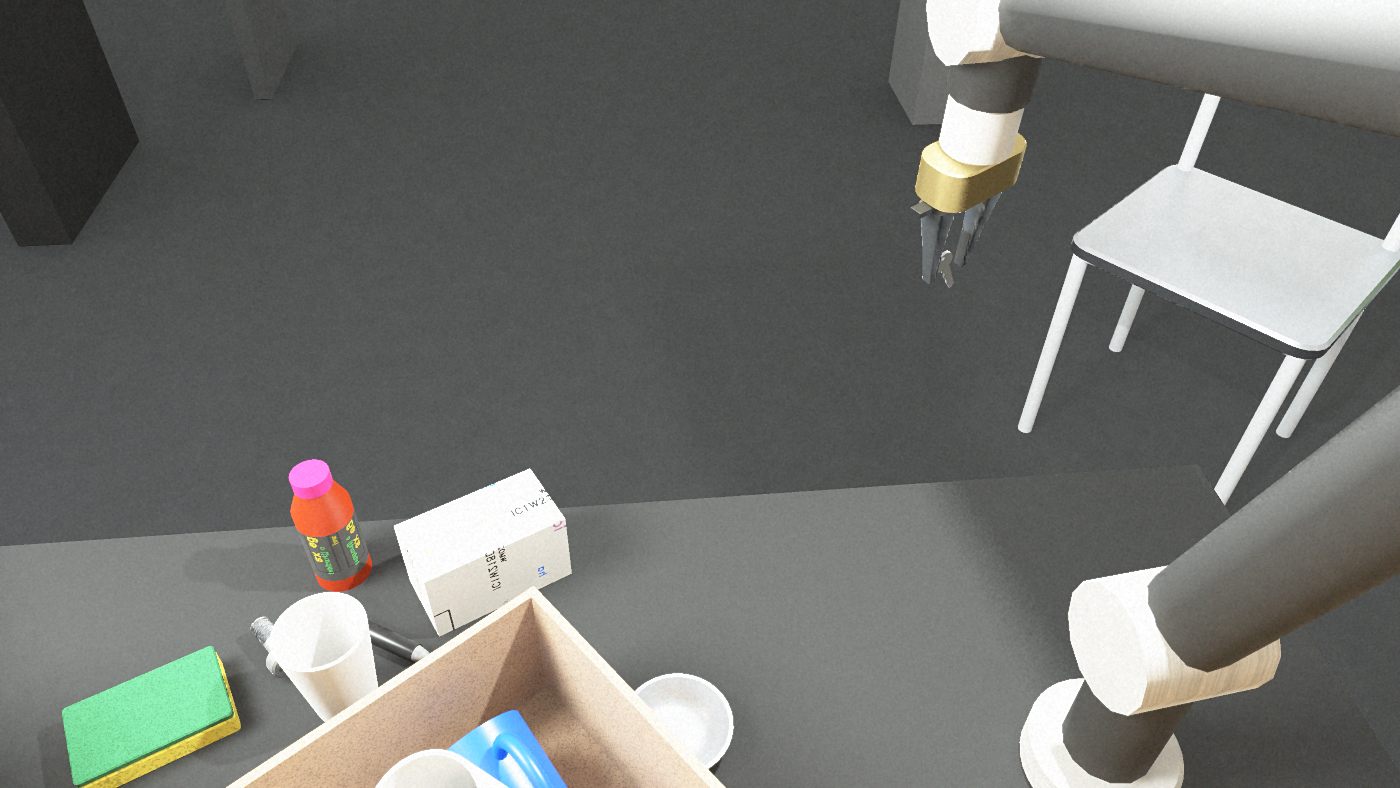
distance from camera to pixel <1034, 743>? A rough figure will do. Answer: 703 millimetres
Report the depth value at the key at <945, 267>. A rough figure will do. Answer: 852 millimetres
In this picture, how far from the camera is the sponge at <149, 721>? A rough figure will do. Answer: 715 millimetres
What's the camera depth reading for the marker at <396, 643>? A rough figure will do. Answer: 778 millimetres
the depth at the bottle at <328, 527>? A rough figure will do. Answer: 780 millimetres
